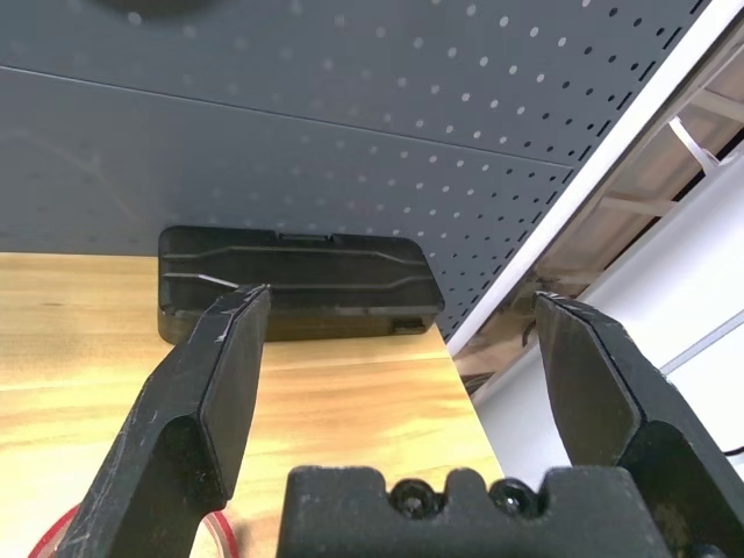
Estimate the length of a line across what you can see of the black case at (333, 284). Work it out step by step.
Real size ≈ 19.4 cm
Edges: (158, 284), (436, 284)
Size in pixels = 436 − 158 = 278 px
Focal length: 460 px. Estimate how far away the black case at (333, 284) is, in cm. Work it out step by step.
Distance from the camera = focal length × real size ÷ size in pixels = 460 × 19.4 ÷ 278 = 32.1 cm
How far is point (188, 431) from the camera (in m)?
0.076
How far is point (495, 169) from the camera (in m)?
0.357
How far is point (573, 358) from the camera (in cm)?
10.3
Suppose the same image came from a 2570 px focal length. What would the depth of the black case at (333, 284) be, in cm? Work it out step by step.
Distance from the camera = focal length × real size ÷ size in pixels = 2570 × 19.4 ÷ 278 = 179.3 cm
